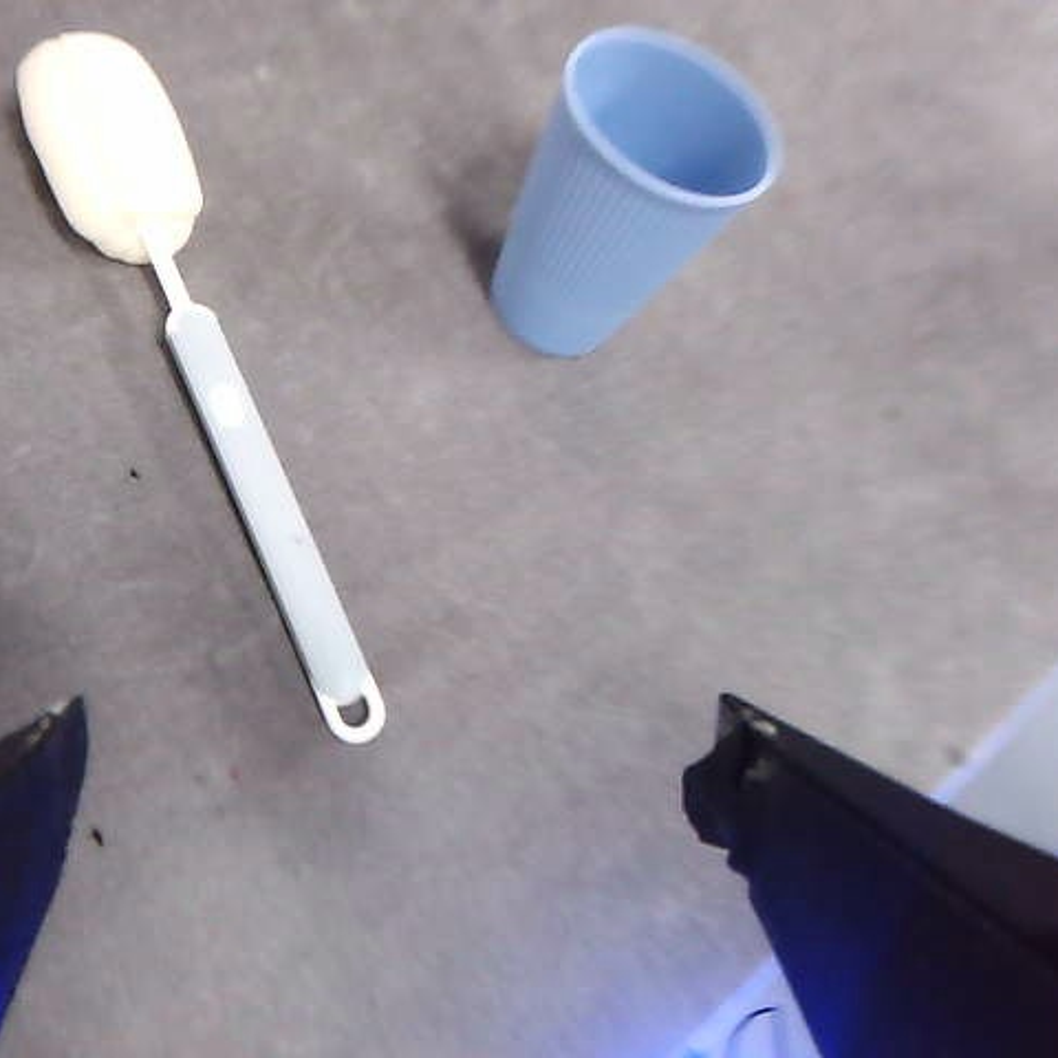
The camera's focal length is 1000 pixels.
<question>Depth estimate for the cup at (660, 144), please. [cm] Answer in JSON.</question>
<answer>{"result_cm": 39.6}</answer>
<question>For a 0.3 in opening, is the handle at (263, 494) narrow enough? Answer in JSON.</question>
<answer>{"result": false}</answer>
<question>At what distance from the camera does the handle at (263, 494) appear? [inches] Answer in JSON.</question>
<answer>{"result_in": 13.4}</answer>
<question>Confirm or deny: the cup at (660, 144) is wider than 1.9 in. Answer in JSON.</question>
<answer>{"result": true}</answer>
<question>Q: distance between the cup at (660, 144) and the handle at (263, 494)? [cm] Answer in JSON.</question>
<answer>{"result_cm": 21.2}</answer>
